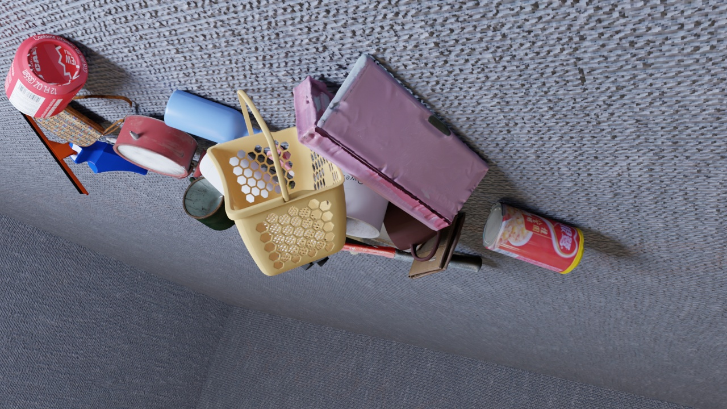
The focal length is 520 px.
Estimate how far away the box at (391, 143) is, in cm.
57.1
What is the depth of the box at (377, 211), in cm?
84.6
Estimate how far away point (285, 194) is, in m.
0.525
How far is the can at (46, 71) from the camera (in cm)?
65.5
